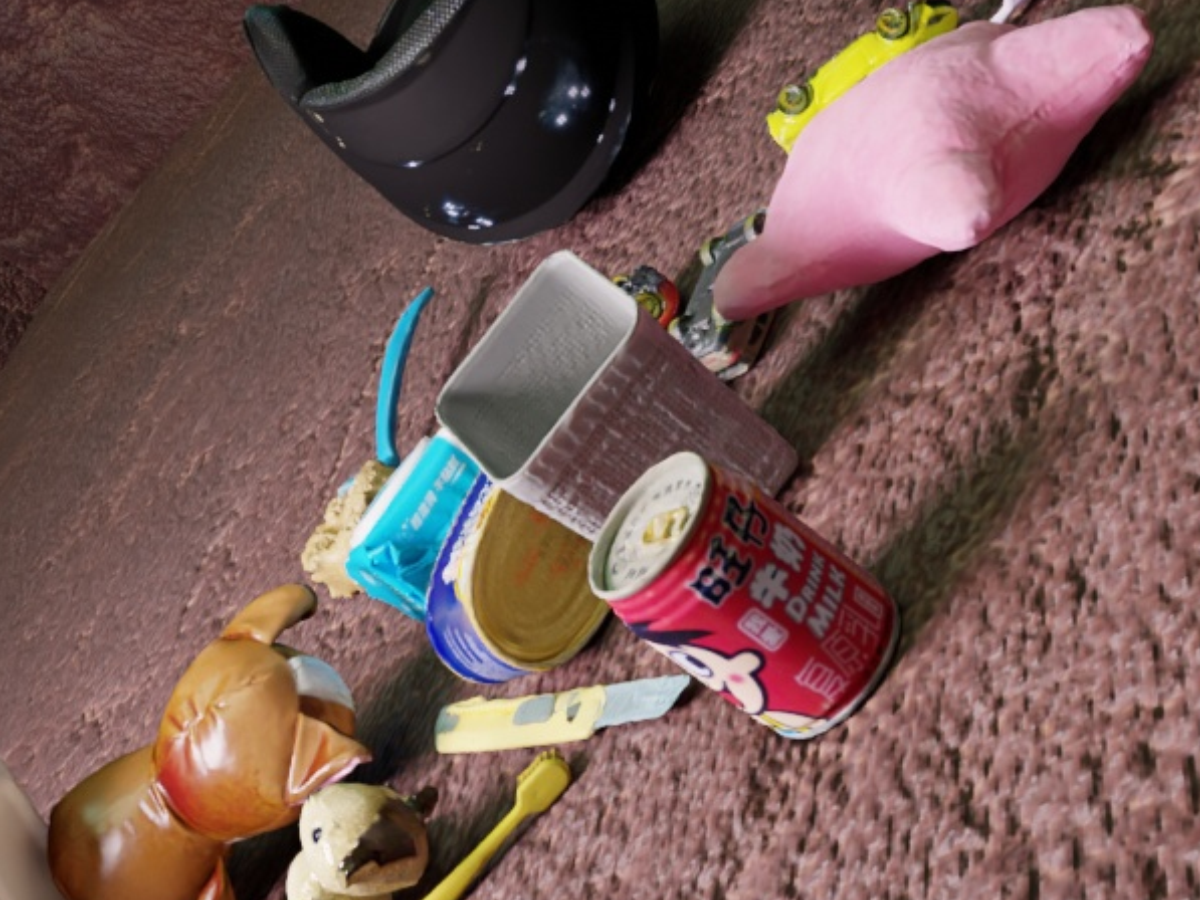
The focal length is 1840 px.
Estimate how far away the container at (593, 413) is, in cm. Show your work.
Edge pixels: (536, 269), (781, 491)
Physical size: about 13.8 cm
Apparent size = sqrt((781 - 536)^2 + (491 - 269)^2) = 331 px
Distance from the camera = focal length * physical size / apparent size = 1840 * 13.8 / 331 = 76.7 cm
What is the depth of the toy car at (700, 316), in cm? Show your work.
Edge pixels: (760, 211), (724, 381)
Physical size: about 8.3 cm
Apparent size = sqrt((760 - 724)^2 + (381 - 211)^2) = 174 px
Distance from the camera = focal length * physical size / apparent size = 1840 * 8.3 / 174 = 87.8 cm
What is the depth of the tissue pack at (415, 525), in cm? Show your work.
Edge pixels: (448, 433), (378, 601)
Physical size: about 9.3 cm
Apparent size = sqrt((448 - 378)^2 + (601 - 433)^2) = 182 px
Distance from the camera = focal length * physical size / apparent size = 1840 * 9.3 / 182 = 94.0 cm
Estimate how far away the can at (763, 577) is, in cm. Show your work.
Edge pixels: (618, 501), (874, 690)
Physical size: about 11.2 cm
Apparent size = sqrt((874 - 618)^2 + (690 - 501)^2) = 318 px
Distance from the camera = focal length * physical size / apparent size = 1840 * 11.2 / 318 = 64.8 cm
